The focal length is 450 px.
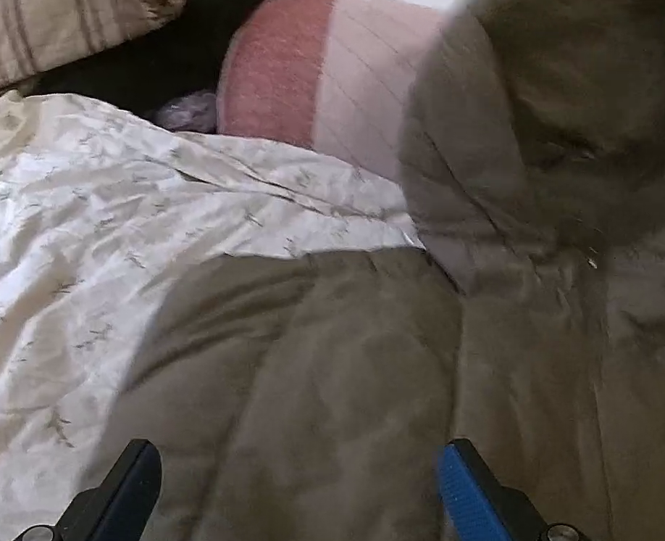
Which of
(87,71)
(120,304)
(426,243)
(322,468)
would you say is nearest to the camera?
(322,468)

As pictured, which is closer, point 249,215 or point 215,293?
point 215,293

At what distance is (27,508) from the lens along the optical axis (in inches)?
5.48

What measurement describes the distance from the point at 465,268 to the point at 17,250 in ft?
1.033

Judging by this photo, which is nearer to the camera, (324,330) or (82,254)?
(324,330)

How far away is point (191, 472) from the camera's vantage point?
122 millimetres

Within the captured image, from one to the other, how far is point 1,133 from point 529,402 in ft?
1.664

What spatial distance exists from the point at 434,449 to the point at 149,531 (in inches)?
3.65

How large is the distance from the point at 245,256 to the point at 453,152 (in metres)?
0.155

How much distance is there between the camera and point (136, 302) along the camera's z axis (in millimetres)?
263

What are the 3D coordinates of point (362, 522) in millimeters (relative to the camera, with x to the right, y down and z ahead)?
(9, 69, 109)

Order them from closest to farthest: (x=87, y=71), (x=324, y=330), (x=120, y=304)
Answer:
(x=324, y=330) → (x=120, y=304) → (x=87, y=71)

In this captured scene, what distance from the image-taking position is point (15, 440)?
16.3 centimetres

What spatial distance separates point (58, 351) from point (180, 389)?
122 millimetres

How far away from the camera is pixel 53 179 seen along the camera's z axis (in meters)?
0.335

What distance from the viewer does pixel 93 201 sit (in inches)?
12.76

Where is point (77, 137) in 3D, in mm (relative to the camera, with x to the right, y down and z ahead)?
(-247, -140, 377)

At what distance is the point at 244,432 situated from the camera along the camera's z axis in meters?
0.134

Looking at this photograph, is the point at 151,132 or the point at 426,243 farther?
the point at 151,132

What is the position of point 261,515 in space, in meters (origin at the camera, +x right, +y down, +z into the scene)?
(-0.019, 0.069, 0.111)

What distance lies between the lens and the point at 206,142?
0.392m

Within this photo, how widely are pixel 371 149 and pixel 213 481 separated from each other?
33.3 cm

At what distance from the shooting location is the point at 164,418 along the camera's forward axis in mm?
137
